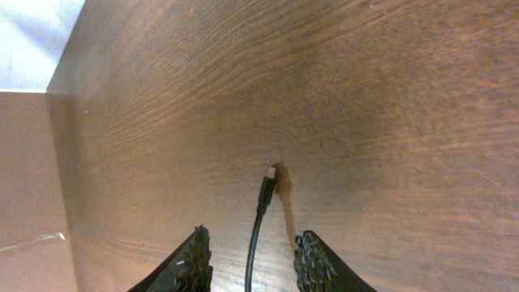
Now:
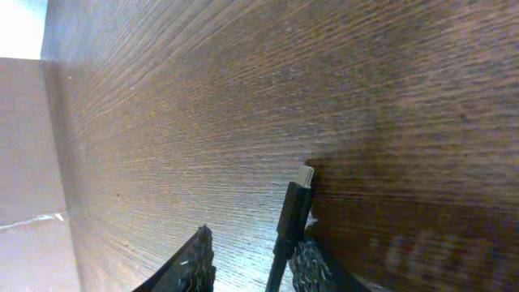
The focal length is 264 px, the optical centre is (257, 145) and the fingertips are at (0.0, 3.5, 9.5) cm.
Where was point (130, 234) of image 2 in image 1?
[146, 233]
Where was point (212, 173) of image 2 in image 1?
[214, 178]
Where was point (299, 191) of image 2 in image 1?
[268, 181]
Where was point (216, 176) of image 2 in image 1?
[219, 179]
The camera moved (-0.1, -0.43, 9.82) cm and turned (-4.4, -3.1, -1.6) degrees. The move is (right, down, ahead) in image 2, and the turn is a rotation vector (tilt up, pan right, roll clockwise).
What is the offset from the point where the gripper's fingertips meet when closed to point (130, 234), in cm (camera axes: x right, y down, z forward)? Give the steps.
Match in image 1: (146, 233)
Lens distortion: small
With the camera's turn undone = (146, 233) rotated by (4.4, 3.1, 1.6) degrees = (163, 207)
Shift in x = 163 - 130 = 33 px
Pixels from centre = 163 - 257 = -94 px
Depth = (focal length × move right - pixels from centre × move ahead) / shift = (264 × (-0.1) - (-94) × 9.82) / 33 = (-26.4 - (-923.08)) / 33 = 896.68 / 33 = 27.2 cm
Right of the camera = (x - centre x) × depth / focal length = (130 - 257) × 27.2 / 264 = -13.1 cm
Down from the camera = (y - centre y) × depth / focal length = (234 - 145) × 27.2 / 264 = 9.2 cm
From the fingertips = (right, down, depth) - fingertips = (-13.1, 9.2, 27.2) - (0.0, 3.5, 9.5) = (-13.1, 5.7, 17.7) cm
Between the fingers? no
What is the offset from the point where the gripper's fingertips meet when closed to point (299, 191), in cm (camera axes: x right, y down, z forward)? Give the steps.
Match in image 1: (268, 181)
Lens distortion: small
With the camera's turn undone = (268, 181) rotated by (4.4, 3.1, 1.6) degrees = (281, 161)
Shift in y = 161 - 191 = -30 px
Pixels from centre = 161 - 145 = 16 px
Depth = (focal length × move down - pixels from centre × move ahead) / shift = (264 × (-0.43) - 16 × 9.82) / (-30) = (-113.52 - 157.12) / (-30) = -270.64 / (-30) = 9.0 cm
Right of the camera = (x - centre x) × depth / focal length = (299 - 257) × 9.0 / 264 = 1.4 cm
Down from the camera = (y - centre y) × depth / focal length = (191 - 145) × 9.0 / 264 = 1.6 cm
From the fingertips = (right, down, depth) - fingertips = (1.4, 1.6, 9.0) - (0.0, 3.5, 9.5) = (1.4, -1.9, -0.5) cm
Between the fingers? no
